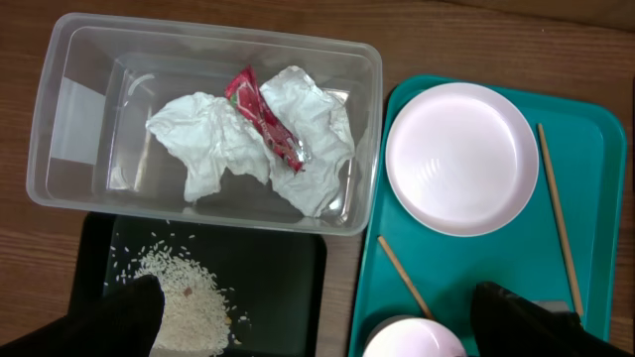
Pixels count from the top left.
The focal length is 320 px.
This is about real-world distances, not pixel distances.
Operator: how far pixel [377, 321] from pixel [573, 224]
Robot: Roughly 279 millimetres.
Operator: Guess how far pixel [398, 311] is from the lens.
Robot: Roughly 391 millimetres.
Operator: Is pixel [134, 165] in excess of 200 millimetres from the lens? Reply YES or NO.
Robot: YES.
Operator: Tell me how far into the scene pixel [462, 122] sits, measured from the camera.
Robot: Roughly 411 millimetres.
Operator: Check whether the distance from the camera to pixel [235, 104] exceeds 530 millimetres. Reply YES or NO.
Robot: NO.
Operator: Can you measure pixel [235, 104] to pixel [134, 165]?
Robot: Roughly 152 millimetres.
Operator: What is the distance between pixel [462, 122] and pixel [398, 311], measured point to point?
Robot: Roughly 251 millimetres.
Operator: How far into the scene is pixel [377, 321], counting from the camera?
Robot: Roughly 390 millimetres.
